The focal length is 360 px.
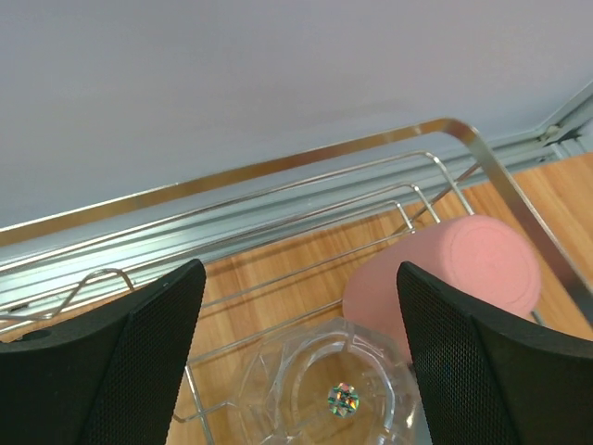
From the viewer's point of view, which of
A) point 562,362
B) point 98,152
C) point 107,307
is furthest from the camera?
point 98,152

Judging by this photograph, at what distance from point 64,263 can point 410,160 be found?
13.53 inches

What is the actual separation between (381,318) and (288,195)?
0.179 meters

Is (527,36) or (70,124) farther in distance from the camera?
(527,36)

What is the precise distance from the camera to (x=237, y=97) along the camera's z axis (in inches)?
9.40

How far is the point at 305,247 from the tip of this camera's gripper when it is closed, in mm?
149

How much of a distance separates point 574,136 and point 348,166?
0.331m

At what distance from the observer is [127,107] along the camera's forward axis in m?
0.213

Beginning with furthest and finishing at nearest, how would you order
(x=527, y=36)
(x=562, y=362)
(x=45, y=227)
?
(x=527, y=36), (x=45, y=227), (x=562, y=362)

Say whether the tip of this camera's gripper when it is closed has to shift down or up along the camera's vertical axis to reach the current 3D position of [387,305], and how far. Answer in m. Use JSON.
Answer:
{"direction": "down", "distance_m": 0.021}

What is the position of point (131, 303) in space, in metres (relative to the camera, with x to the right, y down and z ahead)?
(-0.048, 0.022, 0.101)

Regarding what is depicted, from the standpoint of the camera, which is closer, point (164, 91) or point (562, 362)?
point (562, 362)

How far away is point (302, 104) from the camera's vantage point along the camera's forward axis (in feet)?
0.878

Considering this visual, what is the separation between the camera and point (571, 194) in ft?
1.258

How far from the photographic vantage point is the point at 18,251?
0.268 meters

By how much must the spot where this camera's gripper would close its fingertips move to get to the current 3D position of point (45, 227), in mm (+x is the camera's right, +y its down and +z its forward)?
(-112, -19, 8)

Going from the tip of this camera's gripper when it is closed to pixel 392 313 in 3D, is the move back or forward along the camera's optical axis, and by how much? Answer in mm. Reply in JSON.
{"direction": "forward", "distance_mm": 34}

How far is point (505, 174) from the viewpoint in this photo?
220 mm

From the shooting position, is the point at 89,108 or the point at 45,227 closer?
the point at 45,227

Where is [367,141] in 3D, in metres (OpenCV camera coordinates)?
(0.038, -0.050, 0.214)

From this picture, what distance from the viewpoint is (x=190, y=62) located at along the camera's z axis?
0.201 meters

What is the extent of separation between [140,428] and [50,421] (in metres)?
0.037

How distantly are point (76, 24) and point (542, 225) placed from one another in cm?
26.4

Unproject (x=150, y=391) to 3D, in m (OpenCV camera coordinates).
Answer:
(-0.043, 0.047, 0.100)

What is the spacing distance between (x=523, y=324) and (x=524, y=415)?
1.08 inches

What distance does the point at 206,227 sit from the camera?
302 mm

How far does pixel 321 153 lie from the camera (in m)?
0.204
